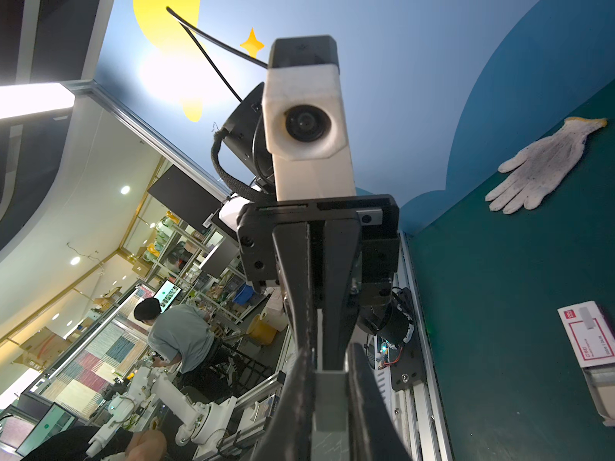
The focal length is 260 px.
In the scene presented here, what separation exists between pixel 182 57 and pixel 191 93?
0.262 feet

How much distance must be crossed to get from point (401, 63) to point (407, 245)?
17.11 inches

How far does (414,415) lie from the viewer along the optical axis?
0.428 metres

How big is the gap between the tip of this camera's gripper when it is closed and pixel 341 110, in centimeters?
9.2

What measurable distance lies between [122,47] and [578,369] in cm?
106.3

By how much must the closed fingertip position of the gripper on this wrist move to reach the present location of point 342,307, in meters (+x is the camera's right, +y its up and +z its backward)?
(0.010, 0.012, -0.017)

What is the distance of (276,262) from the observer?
16.1cm

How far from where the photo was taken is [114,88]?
2.423ft

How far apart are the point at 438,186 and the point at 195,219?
812 mm

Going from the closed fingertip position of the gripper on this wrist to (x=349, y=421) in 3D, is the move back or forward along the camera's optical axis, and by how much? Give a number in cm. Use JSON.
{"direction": "back", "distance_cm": 2.3}

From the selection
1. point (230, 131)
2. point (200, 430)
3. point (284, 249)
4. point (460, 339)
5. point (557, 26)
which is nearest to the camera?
point (284, 249)

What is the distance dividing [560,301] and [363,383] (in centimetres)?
42.4

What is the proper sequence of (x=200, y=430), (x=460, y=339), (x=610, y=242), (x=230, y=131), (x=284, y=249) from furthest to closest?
1. (x=200, y=430)
2. (x=460, y=339)
3. (x=610, y=242)
4. (x=230, y=131)
5. (x=284, y=249)

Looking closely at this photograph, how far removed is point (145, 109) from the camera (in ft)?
2.460

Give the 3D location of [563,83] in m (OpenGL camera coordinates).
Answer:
(0.559, 0.299, -0.506)

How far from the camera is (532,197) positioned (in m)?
0.452

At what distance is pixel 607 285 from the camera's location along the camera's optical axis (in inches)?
11.96

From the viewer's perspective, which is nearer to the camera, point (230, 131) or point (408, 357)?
point (230, 131)

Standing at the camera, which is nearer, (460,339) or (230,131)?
(230,131)

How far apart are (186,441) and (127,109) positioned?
100.0 cm

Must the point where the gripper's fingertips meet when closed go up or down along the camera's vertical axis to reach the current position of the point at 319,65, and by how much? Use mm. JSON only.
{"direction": "up", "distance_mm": 104}

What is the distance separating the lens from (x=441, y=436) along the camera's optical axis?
0.376m

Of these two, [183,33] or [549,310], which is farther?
[183,33]

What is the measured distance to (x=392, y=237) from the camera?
0.153m

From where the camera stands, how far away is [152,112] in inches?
29.50

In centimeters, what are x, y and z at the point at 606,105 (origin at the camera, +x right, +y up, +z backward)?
(56.3, 21.9, -43.4)

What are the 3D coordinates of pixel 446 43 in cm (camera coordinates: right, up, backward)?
(30.5, 38.4, -52.1)
